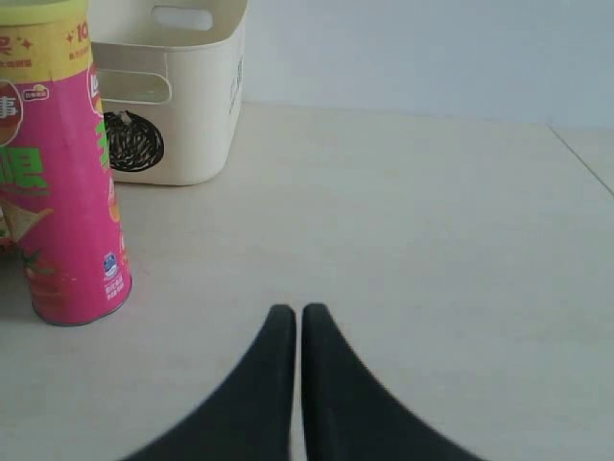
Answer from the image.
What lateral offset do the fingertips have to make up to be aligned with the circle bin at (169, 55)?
Left by 10.6 cm

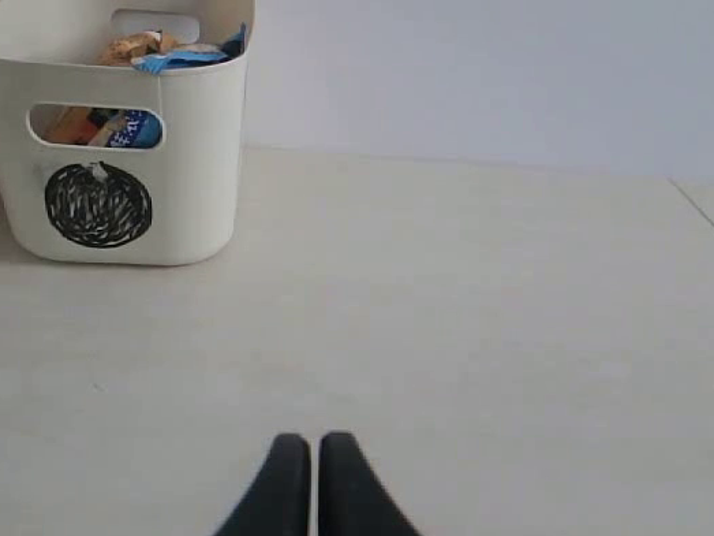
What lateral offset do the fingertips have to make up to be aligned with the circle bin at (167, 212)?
Left by 9.9 cm

